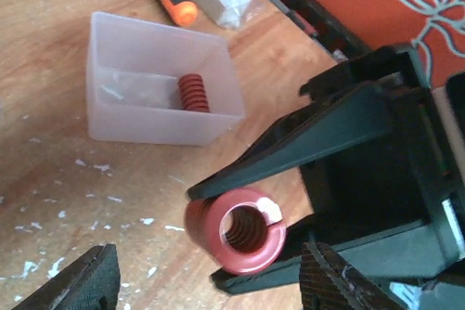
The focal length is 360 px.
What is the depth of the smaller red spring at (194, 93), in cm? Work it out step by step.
Real size ≈ 2.9 cm
Endpoints: (180, 96), (205, 91)
Size in the image = √((205 - 180)² + (96 - 91)²) = 25 px
Depth = focal length · real size / size in the image = 360 · 2.9 / 25 = 41.8 cm
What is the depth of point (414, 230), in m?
0.130
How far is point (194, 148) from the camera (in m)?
0.399
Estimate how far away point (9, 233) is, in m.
0.280
